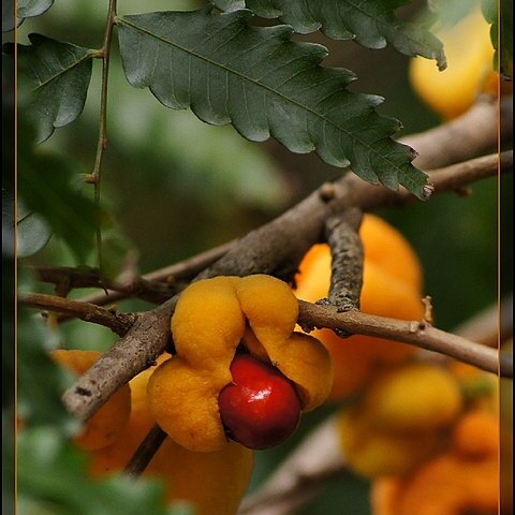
width of the yellow fruit at pixel x=374, y=298?
Answer:
Probably around 2.0 cm.
need width of the open fruit capsule at pixel x=217, y=348
Answer:
Roughly 2.4 cm.
Estimate how far from the lens the glossy red seed at pixel x=259, y=403 is.
Answer:
Looks like 20.1 cm.
What size is the yellow fruit at pixel x=374, y=298 along its longest edge?
Answer:
I make the yellow fruit at pixel x=374, y=298 about 2.8 cm.
